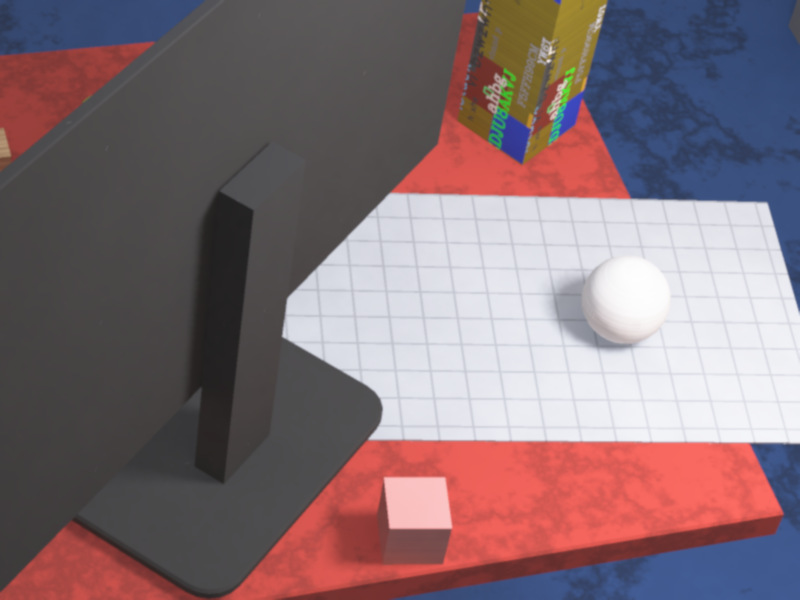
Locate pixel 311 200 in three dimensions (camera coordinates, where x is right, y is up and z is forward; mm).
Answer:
(-59, 66, 1407)

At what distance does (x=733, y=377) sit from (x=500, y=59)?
0.312m

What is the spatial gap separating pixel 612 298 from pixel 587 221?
0.143 meters

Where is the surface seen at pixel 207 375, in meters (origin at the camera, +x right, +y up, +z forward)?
(-0.126, -0.049, 1.382)

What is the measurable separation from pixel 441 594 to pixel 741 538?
0.892 meters

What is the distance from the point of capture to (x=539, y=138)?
1713mm

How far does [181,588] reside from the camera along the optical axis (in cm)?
139.7

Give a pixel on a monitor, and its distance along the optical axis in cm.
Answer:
(200,279), 130.5 cm

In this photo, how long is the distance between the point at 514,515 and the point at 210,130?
41.3cm

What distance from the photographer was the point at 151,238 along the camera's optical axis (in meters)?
1.210

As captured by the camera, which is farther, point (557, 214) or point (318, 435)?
point (557, 214)

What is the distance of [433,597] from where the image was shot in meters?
2.373

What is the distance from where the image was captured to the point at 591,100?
297.0 cm

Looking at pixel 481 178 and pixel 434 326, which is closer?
pixel 434 326

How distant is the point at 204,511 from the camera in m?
1.433

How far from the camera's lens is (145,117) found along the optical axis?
112.6cm

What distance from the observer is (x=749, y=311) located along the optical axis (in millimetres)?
1638

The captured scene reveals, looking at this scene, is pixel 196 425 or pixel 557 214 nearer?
pixel 196 425
